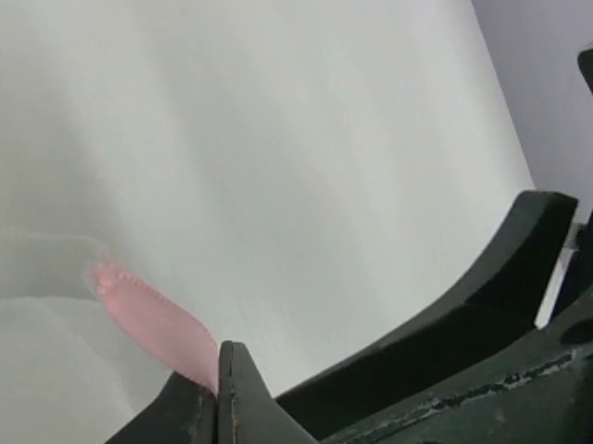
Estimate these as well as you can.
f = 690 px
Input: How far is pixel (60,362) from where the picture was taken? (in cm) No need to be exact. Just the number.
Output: 30
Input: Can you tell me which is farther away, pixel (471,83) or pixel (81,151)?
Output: pixel (471,83)
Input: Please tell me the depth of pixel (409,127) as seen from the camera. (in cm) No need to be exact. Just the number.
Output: 54
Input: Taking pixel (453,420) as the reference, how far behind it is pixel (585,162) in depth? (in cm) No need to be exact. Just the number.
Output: 52
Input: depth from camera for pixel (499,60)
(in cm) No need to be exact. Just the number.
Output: 72
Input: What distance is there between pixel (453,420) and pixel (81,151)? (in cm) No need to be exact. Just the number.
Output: 23
